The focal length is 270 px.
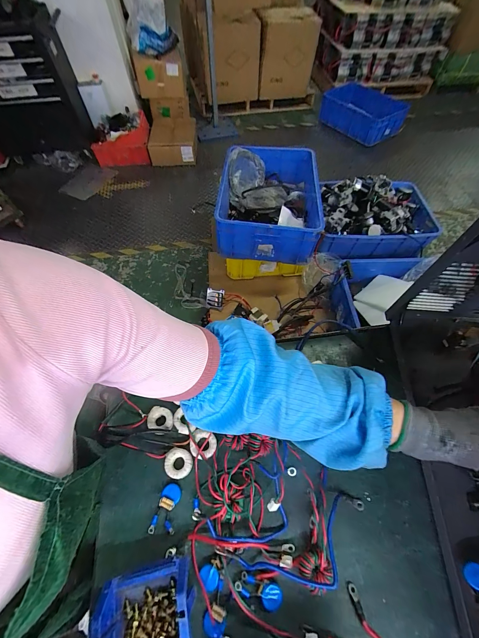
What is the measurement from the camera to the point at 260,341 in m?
0.299

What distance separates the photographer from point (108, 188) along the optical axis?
6.353 feet

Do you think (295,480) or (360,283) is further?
(360,283)

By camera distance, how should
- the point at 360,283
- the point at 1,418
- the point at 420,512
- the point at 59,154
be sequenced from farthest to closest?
the point at 59,154
the point at 360,283
the point at 420,512
the point at 1,418

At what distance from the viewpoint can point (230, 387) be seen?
258 mm

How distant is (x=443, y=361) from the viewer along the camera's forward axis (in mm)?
487

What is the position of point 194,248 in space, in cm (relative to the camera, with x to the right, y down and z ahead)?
(-28.0, -43.5, 167.7)

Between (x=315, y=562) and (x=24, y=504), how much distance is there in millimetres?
347

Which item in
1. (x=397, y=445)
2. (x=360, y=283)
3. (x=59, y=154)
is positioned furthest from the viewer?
(x=59, y=154)

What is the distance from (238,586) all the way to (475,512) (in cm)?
34.0

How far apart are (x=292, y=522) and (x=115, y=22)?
8.704ft

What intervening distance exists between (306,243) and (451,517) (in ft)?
3.015

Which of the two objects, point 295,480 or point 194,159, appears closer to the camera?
point 295,480

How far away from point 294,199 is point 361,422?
1.285 meters

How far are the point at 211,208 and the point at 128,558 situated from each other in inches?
70.85

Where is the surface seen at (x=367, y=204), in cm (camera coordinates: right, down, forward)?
(72.9, -65.3, 154.4)

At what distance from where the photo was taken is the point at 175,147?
2017 mm

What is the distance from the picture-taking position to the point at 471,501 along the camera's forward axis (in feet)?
1.267

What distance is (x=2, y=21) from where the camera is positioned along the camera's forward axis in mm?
1357

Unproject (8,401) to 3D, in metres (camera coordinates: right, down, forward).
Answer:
(-0.134, 0.048, 0.158)

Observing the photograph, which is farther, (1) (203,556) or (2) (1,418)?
(1) (203,556)

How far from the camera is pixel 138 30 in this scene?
1826mm

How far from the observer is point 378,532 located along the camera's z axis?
1.260 ft
